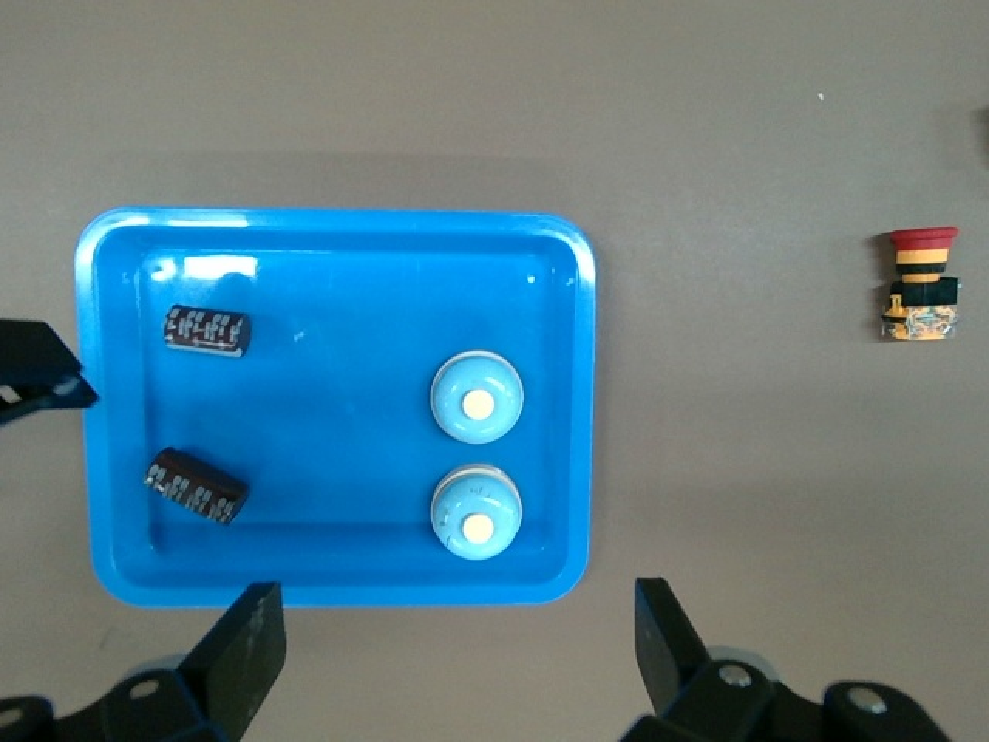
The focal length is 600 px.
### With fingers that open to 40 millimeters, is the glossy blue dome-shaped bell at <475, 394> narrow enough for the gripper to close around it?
no

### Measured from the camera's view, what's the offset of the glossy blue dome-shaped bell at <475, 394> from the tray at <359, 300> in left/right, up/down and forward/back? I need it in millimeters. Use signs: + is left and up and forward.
(-81, -64, -32)

